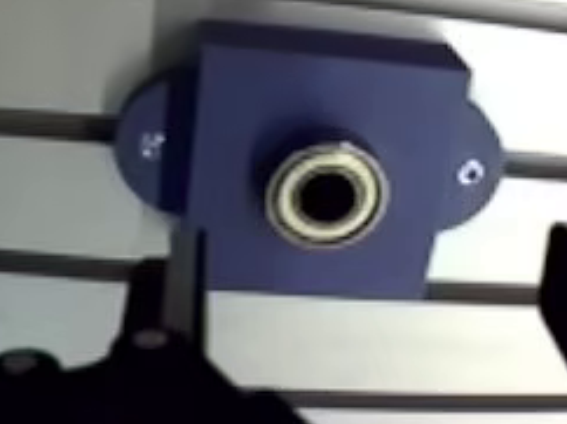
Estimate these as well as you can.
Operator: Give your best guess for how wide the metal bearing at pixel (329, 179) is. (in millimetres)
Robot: 34
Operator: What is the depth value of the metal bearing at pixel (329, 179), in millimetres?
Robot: 254
